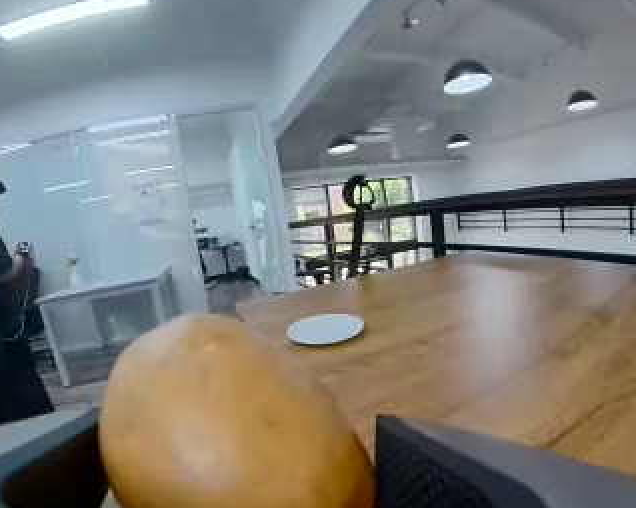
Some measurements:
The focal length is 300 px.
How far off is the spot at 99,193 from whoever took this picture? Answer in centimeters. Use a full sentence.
In this image, the depth of the spot at 99,193 is roughly 258.4 centimeters.

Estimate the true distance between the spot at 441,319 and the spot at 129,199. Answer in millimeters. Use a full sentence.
Taking depth into account, the spot at 441,319 and the spot at 129,199 are 3121 millimeters apart.

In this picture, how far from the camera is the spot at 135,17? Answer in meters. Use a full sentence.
From where the picture was taken, the spot at 135,17 is about 2.264 meters away.

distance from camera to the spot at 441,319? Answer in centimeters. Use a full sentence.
Looking through the camera, the spot at 441,319 is about 62.3 centimeters away.

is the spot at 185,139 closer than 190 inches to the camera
Yes.

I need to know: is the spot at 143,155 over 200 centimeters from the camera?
Yes.

